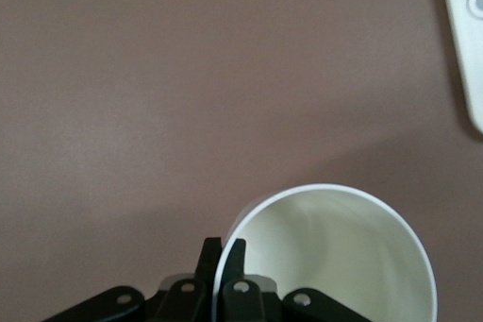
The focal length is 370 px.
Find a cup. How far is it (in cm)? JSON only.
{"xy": [328, 238], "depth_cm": 19.1}
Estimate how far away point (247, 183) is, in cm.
35.4
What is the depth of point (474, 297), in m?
0.36
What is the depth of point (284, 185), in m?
0.35
